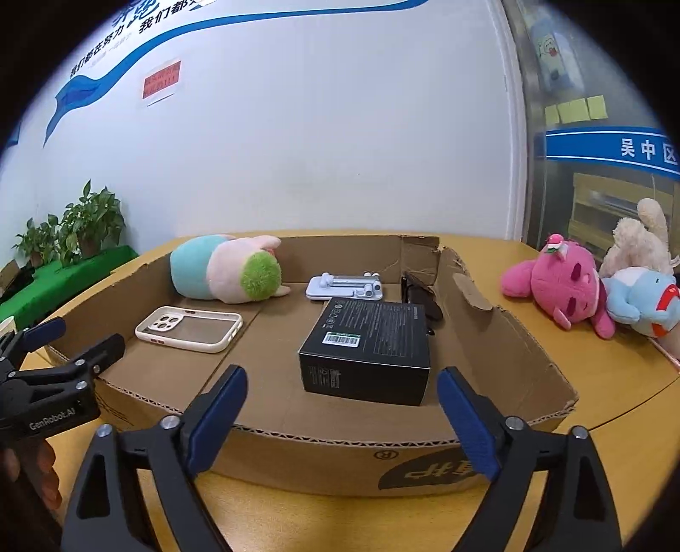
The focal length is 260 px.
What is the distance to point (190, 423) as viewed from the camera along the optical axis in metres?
0.064

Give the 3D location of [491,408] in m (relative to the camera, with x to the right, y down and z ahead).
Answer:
(0.052, 0.040, 0.074)

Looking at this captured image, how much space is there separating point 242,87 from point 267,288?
0.854 metres

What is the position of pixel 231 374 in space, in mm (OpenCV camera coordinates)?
(-44, 32, 95)

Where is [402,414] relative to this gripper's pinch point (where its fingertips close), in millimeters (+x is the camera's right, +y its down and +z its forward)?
(48, 59, 60)

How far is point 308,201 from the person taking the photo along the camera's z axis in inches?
33.51

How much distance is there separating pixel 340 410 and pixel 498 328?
14.9cm

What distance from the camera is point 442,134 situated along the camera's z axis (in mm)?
709

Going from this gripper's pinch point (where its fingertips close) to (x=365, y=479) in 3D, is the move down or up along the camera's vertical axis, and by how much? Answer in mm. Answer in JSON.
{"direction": "down", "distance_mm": 57}

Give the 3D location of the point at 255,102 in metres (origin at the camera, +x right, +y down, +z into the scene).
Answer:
(-0.301, -0.675, 0.698)

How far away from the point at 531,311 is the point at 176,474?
454 millimetres

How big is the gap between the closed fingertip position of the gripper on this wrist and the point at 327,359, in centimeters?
6.4

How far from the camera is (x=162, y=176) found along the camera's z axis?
0.823 meters

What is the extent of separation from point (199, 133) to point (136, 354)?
2.961 ft

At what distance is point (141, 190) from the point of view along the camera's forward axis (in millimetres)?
848

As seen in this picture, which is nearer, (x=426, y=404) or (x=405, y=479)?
(x=405, y=479)

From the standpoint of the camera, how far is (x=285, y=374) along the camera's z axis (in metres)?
0.235

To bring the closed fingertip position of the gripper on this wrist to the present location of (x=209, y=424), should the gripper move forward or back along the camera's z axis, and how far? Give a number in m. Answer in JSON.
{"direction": "back", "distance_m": 0.060}

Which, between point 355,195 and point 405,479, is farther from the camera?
point 355,195

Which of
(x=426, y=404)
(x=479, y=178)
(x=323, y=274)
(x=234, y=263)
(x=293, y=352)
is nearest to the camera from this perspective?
(x=426, y=404)

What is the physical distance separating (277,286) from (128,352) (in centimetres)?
22.3

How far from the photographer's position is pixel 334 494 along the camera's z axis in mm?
125

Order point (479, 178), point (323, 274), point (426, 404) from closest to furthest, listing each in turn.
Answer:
1. point (426, 404)
2. point (323, 274)
3. point (479, 178)

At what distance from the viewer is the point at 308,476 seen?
11.1cm

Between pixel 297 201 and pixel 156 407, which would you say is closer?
pixel 156 407

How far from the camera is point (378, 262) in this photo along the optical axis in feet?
1.375
